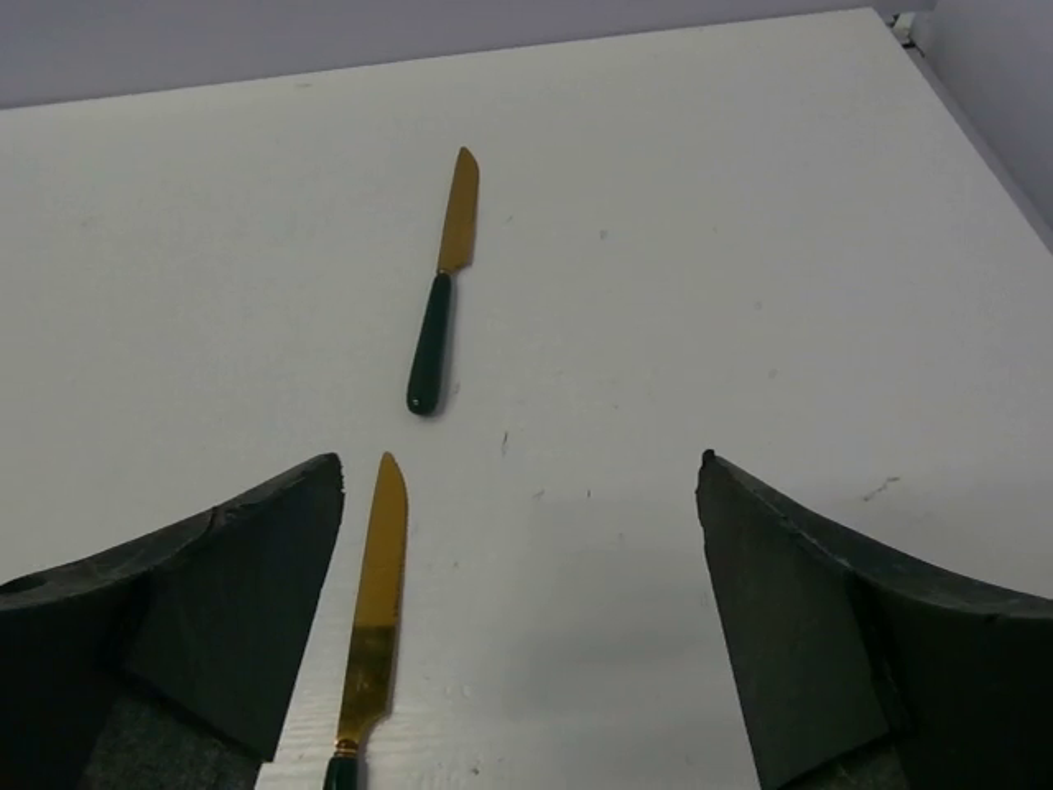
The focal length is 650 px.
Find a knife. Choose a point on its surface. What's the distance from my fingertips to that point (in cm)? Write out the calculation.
Where the fingertips would meet: pixel (516, 472), depth ≈ 14.9 cm
Knife: pixel (374, 632), depth ≈ 23.4 cm
Ahead = object depth - fingertip depth = 23.4 - 14.9 = 8.5 cm
Right of the fingertips ≈ -5.5 cm
Down from the fingertips ≈ 6.9 cm
Distance = sqrt(ahead^2 + right^2 + down^2) = sqrt(8.5^2 + (-5.5)^2 + 6.9^2) = 12.3 cm
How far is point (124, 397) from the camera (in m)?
0.309
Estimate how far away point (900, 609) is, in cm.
6.5
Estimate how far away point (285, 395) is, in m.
0.299
